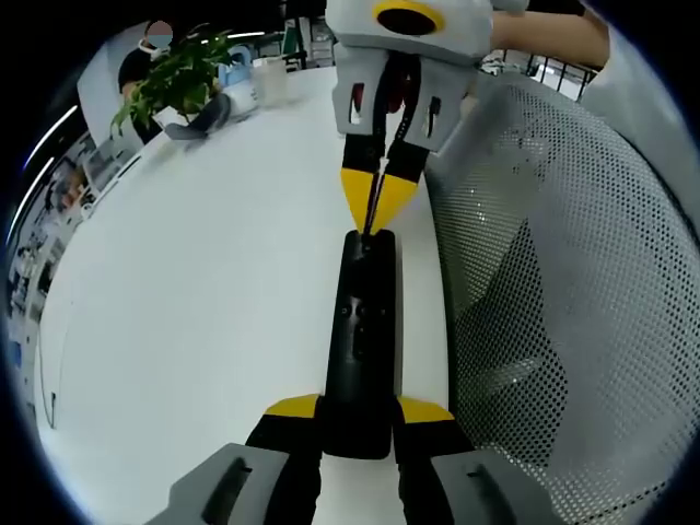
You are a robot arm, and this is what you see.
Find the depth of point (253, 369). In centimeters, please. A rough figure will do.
about 13 cm
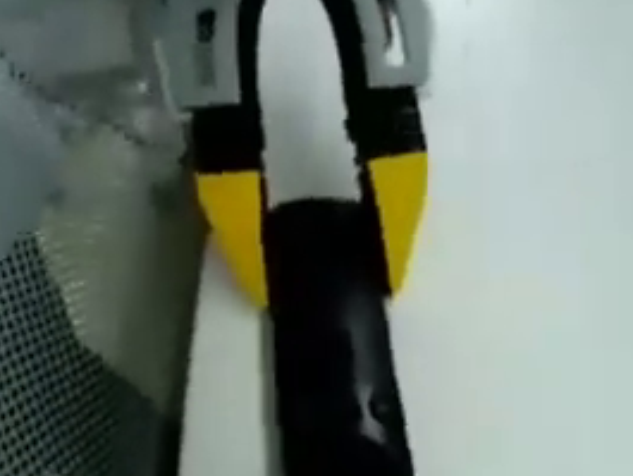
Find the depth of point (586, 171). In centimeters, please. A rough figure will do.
about 22 cm
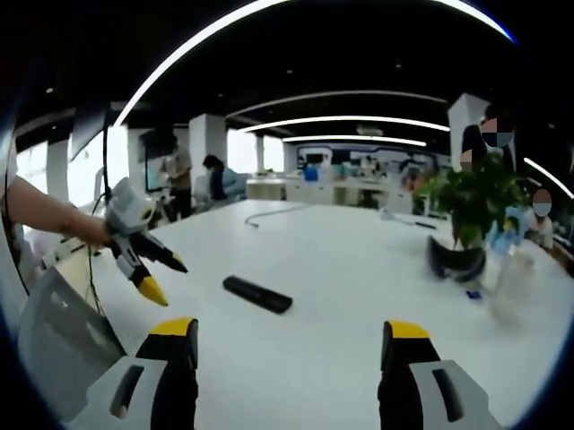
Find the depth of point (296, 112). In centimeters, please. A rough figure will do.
about 382 cm
